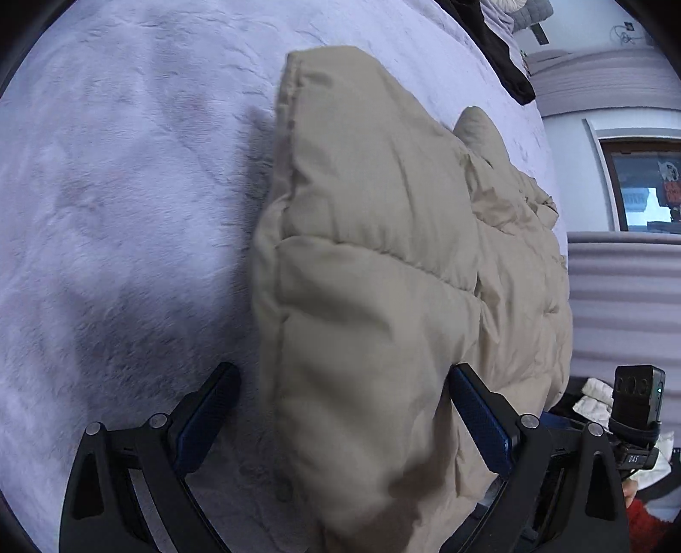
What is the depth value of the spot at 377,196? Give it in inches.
Close to 4 in.
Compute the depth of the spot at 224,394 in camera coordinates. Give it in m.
It's roughly 0.09 m from the lens.
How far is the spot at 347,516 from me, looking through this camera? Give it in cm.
Maybe 7 cm.
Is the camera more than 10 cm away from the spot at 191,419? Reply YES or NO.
NO
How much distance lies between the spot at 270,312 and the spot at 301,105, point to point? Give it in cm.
Estimated: 8 cm.
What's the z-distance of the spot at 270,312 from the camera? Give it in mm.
Roughly 82 mm.
